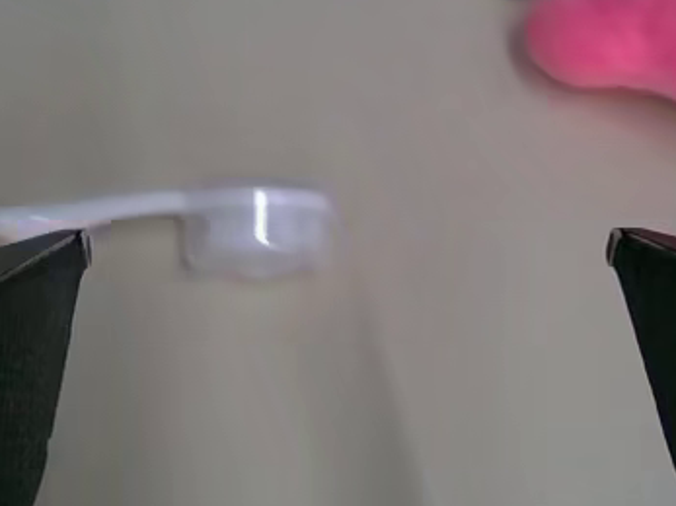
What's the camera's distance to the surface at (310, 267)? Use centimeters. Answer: ~18.2 cm
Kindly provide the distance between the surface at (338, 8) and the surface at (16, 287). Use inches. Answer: ~6.4 in
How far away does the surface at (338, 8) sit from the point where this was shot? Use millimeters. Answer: ~218 mm
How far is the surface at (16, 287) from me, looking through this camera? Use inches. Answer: ~3.0 in
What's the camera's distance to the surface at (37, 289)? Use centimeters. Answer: ~8.3 cm
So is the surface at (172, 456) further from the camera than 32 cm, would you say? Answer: no
